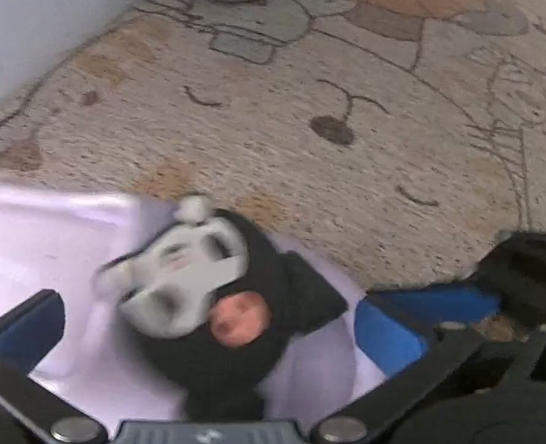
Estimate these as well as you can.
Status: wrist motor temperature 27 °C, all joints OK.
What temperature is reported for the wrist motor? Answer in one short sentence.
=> The wrist motor temperature is 27 °C.
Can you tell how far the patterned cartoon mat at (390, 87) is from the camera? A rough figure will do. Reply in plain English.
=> The patterned cartoon mat at (390, 87) sits 31 centimetres from the camera.
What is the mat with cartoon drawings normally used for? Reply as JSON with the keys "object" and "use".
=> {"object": "mat", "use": "covering a surface"}
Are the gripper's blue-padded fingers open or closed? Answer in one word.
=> Open
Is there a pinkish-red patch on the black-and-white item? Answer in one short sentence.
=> Yes, the black-and-white item has a pinkish-red patch on it.
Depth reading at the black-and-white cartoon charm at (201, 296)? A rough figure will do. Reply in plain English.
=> The distance from the camera to the black-and-white cartoon charm at (201, 296) comes out to 13 centimetres.
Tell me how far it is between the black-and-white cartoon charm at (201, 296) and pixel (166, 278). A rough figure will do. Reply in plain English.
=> The actual distance between the black-and-white cartoon charm at (201, 296) and pixel (166, 278) is close to 1 centimetre.
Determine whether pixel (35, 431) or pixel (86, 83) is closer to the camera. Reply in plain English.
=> In this photo, of pixel (35, 431) and pixel (86, 83), the one closer to the camera is pixel (35, 431).
